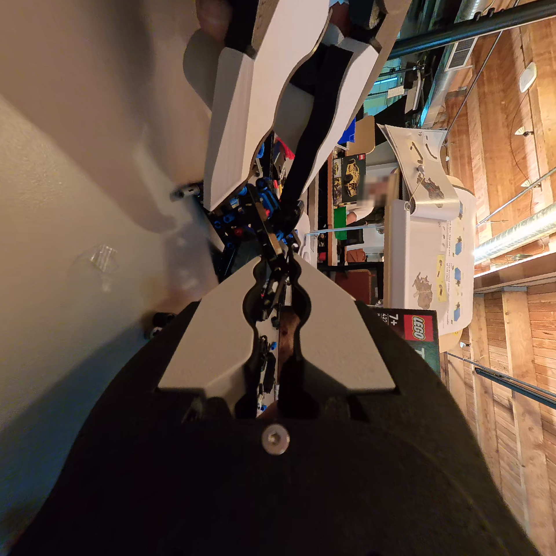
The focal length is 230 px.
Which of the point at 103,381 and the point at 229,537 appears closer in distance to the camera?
the point at 229,537

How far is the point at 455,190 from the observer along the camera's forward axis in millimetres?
421

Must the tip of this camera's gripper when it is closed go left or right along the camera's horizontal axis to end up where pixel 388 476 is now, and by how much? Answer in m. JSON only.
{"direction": "right", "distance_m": 0.021}

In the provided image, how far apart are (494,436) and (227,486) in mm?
6547

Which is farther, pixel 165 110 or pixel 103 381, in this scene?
pixel 165 110

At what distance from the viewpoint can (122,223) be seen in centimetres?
10.1

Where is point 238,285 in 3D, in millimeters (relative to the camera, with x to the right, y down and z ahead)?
(-17, 3, 103)

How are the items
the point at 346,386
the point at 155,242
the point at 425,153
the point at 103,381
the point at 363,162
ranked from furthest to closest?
the point at 363,162, the point at 425,153, the point at 155,242, the point at 103,381, the point at 346,386

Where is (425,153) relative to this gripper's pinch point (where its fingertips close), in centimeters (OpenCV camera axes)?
(26.6, -21.1, 27.0)

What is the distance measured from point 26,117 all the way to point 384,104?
6.525m

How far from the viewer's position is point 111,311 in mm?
97

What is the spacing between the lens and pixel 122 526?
38 millimetres

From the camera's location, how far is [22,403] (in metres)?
0.070

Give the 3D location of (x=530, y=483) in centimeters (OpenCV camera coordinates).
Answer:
(360.0, 293.8, 333.1)

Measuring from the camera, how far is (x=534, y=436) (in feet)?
11.092

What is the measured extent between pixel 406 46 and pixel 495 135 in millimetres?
5113

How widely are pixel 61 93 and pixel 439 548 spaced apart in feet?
0.497

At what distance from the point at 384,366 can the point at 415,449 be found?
0.023 metres

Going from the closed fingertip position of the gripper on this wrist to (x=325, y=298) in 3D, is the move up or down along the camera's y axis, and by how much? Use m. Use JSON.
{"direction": "down", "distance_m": 0.023}

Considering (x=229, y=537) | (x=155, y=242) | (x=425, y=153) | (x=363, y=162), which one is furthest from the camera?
(x=363, y=162)

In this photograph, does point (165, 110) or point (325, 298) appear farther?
point (165, 110)

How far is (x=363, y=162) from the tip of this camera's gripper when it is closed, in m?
2.095

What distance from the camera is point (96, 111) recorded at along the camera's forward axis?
9.1cm

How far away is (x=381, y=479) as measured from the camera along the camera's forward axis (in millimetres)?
44

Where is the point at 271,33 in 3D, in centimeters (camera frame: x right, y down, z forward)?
(-0.2, -8.9, 8.5)

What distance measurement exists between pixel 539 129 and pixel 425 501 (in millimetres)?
4837

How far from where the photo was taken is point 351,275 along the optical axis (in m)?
1.525
